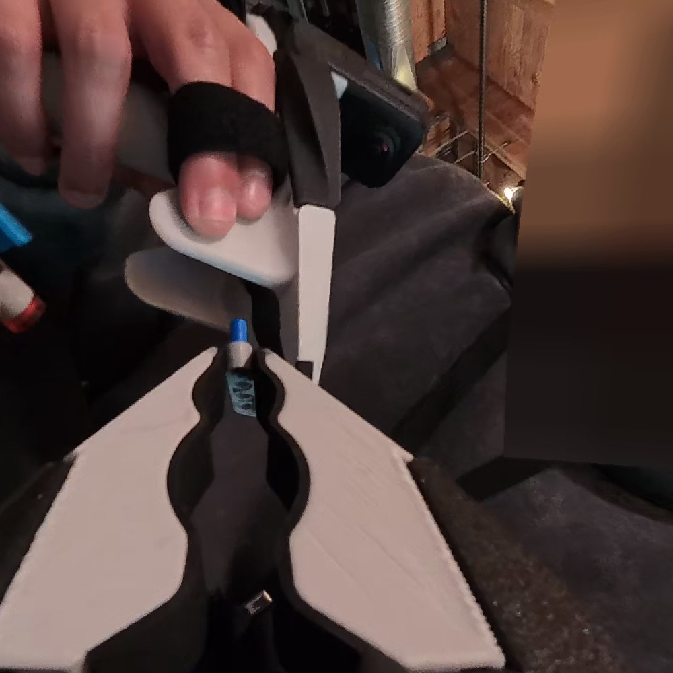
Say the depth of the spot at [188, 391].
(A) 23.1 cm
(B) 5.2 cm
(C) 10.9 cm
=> (C)
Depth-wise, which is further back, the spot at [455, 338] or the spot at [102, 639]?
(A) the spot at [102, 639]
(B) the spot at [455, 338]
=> (B)
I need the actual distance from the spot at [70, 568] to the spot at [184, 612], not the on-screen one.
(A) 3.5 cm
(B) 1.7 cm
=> (B)
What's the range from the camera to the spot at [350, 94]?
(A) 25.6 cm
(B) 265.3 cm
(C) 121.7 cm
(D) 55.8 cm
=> (A)
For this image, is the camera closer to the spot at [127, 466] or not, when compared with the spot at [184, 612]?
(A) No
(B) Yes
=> (A)
